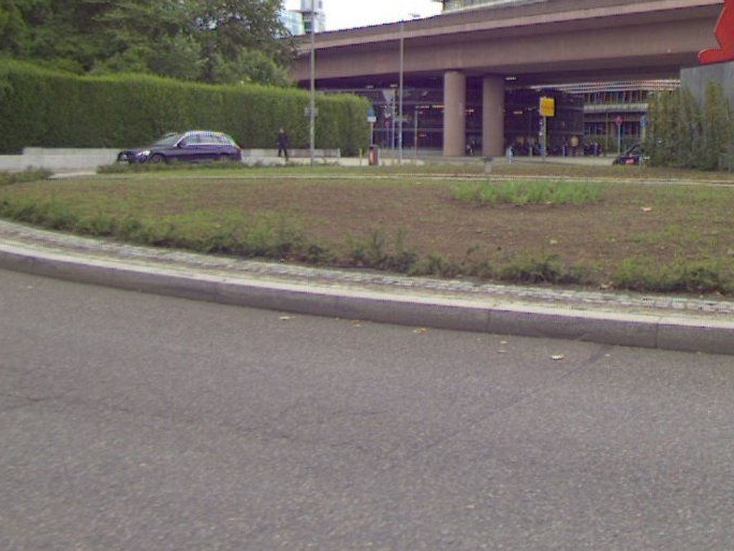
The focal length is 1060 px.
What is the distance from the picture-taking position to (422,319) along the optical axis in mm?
7966

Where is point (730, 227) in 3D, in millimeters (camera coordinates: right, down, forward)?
(3930, -500, 11230)

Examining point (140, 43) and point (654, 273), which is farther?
point (140, 43)

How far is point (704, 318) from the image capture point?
24.2 ft

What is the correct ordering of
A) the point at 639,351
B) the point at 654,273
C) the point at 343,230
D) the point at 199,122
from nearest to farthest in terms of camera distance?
the point at 639,351, the point at 654,273, the point at 343,230, the point at 199,122

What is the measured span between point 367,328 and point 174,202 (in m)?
7.61

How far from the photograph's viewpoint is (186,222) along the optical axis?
1173 cm

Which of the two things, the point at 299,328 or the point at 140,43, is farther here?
the point at 140,43

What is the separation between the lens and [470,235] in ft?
37.4

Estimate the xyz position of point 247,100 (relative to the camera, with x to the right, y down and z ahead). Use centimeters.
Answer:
(-695, -983, 6148)

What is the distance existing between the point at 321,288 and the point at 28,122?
43314 millimetres

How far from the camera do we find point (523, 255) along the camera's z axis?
9351 millimetres

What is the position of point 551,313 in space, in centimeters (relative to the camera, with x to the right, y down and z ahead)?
(132, 26, 757)

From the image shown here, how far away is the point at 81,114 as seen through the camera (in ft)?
168

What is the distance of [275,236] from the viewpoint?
416 inches

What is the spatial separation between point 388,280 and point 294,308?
1130 millimetres

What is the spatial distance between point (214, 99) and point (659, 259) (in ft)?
168

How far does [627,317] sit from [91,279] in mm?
5006

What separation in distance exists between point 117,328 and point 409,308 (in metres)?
2.17

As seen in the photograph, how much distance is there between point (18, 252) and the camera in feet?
35.1

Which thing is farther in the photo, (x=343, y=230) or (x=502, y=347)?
(x=343, y=230)

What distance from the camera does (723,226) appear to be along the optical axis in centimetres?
1124

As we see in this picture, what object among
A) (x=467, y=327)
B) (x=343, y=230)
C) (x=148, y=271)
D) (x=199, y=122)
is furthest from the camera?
(x=199, y=122)
